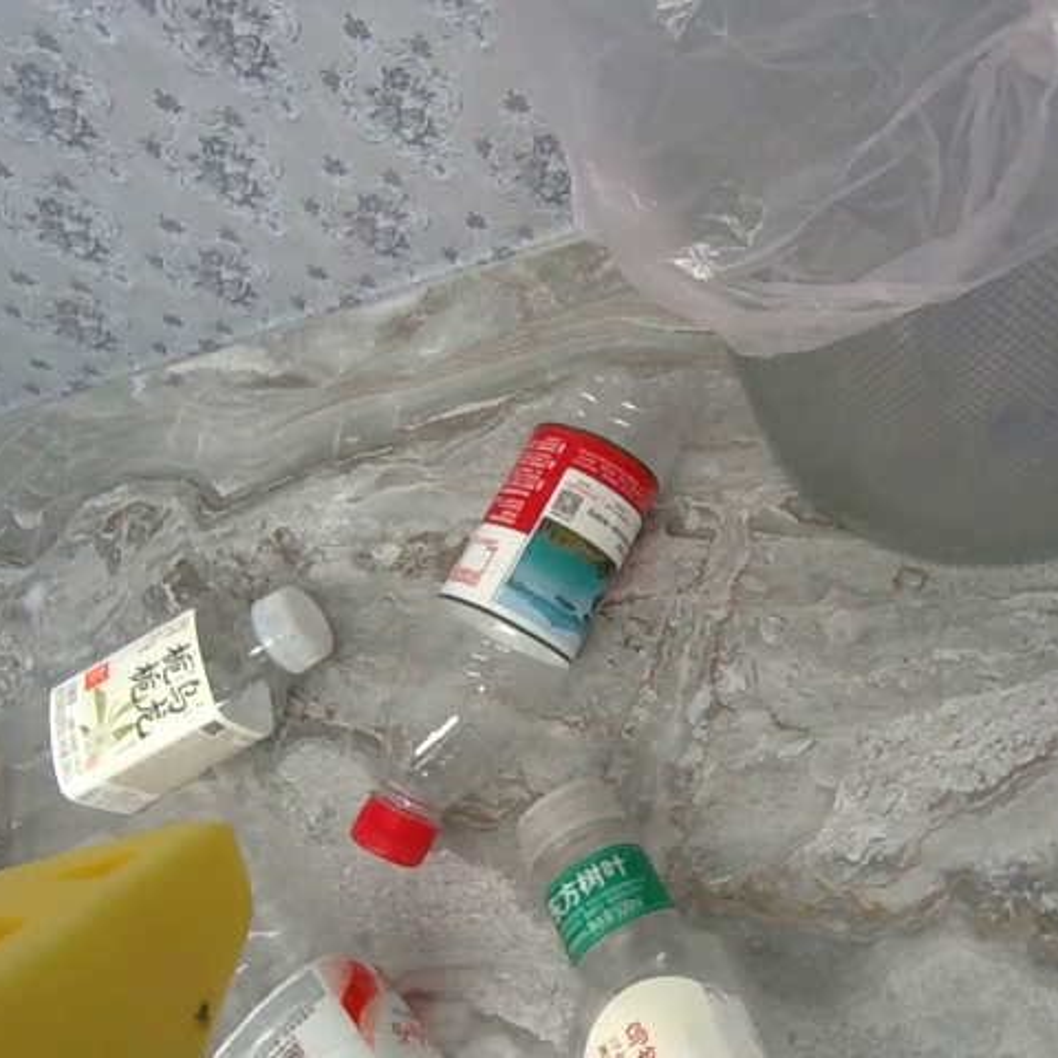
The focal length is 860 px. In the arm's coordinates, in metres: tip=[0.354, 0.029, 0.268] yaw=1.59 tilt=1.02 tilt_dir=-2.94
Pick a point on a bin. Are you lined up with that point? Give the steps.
Bin: at (1010, 419)
Going straight down, the gripper lands at: (882, 991)
Error right in the image ≈ 0.069 m
Error up in the image ≈ 0.139 m
Image right, in the arm's axes = (cos(yaw), sin(yaw)) = (cos(1.59), sin(1.59)) = (-0.019, 1.000)
Image up, in the arm's axes = (-sin(yaw), cos(yaw)) = (-1.000, -0.019)
Move = error right × image right + error up × image up = 0.069 × (-0.019, 1.000) + 0.139 × (-1.000, -0.019) = (-0.140, 0.066) m
New position = tip + move = (0.354, 0.029) + (-0.140, 0.066) = (0.214, 0.095) m
Distance to move = √((-0.140)² + 0.066²) = 0.155 m
Lined up (within 0.02 m)? 0.155 ≥ 0.02, so no
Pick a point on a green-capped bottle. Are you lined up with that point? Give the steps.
Green-capped bottle: at (602, 904)
Going straight down, the gripper lands at: (882, 991)
Error right in the image ≈ -0.086 m
Error up in the image ≈ 0.027 m
Image right, in the arm's axes = (cos(yaw), sin(yaw)) = (cos(1.59), sin(1.59)) = (-0.019, 1.000)
Image up, in the arm's axes = (-sin(yaw), cos(yaw)) = (-1.000, -0.019)
Move = error right × image right + error up × image up = -0.086 × (-0.019, 1.000) + 0.027 × (-1.000, -0.019) = (-0.025, -0.087) m
New position = tip + move = (0.354, 0.029) + (-0.025, -0.087) = (0.329, -0.058) m
Distance to move = √((-0.025)² + (-0.087)²) = 0.091 m
Lined up (within 0.02 m)? 0.091 ≥ 0.02, so no
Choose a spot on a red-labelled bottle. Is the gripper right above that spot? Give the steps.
Red-labelled bottle: at (549, 552)
Going straight down, the gripper lands at: (882, 991)
Error right in the image ≈ -0.106 m
Error up in the image ≈ 0.162 m
Image right, in the arm's axes = (cos(yaw), sin(yaw)) = (cos(1.59), sin(1.59)) = (-0.019, 1.000)
Image up, in the arm's axes = (-sin(yaw), cos(yaw)) = (-1.000, -0.019)
Move = error right × image right + error up × image up = -0.106 × (-0.019, 1.000) + 0.162 × (-1.000, -0.019) = (-0.160, -0.109) m
New position = tip + move = (0.354, 0.029) + (-0.160, -0.109) = (0.194, -0.080) m
Distance to move = √((-0.160)² + (-0.109)²) = 0.194 m
Lined up (within 0.02 m)? 0.194 ≥ 0.02, so no
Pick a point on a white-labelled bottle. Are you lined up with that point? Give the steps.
White-labelled bottle: at (162, 706)
Going straight down, the gripper lands at: (882, 991)
Error right in the image ≈ -0.299 m
Error up in the image ≈ 0.121 m
Image right, in the arm's axes = (cos(yaw), sin(yaw)) = (cos(1.59), sin(1.59)) = (-0.019, 1.000)
Image up, in the arm's axes = (-sin(yaw), cos(yaw)) = (-1.000, -0.019)
Move = error right × image right + error up × image up = -0.299 × (-0.019, 1.000) + 0.121 × (-1.000, -0.019) = (-0.115, -0.301) m
New position = tip + move = (0.354, 0.029) + (-0.115, -0.301) = (0.239, -0.272) m
Distance to move = √((-0.115)² + (-0.301)²) = 0.322 m
Lined up (within 0.02 m)? 0.322 ≥ 0.02, so no
